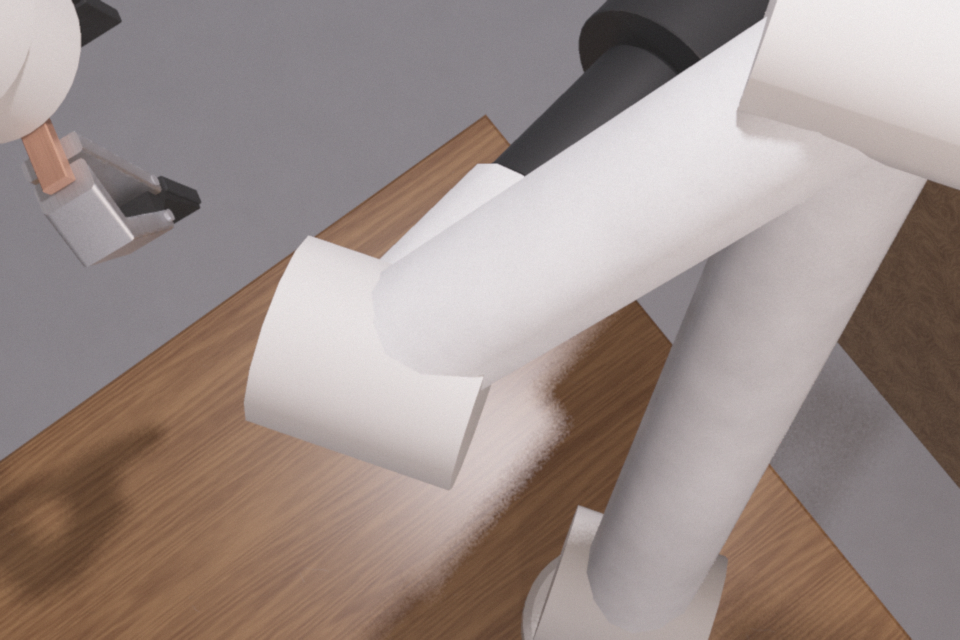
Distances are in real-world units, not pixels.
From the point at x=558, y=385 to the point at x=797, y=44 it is 51.8 cm.
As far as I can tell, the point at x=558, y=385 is 92.5 cm from the camera.
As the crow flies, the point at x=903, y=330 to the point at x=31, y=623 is 91.7 cm.
